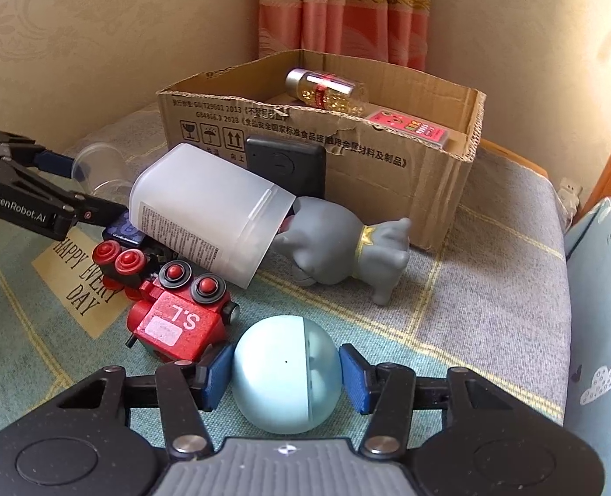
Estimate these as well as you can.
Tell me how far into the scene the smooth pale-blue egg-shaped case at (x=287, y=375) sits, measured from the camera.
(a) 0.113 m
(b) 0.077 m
a
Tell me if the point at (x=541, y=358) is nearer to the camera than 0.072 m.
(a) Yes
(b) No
b
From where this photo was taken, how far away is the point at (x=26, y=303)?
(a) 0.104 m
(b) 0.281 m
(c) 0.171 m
c
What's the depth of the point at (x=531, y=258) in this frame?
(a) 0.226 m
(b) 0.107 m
a
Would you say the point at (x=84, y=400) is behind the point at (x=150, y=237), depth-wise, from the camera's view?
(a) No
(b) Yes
a
